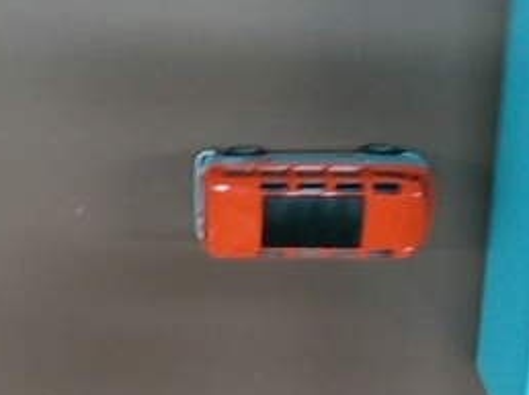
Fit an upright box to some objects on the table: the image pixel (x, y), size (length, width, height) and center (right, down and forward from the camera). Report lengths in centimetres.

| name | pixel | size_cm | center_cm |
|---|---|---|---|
| orange toy van | [368, 201] | [11.3, 4.7, 6.4] | [2.1, -0.1, 41.7] |

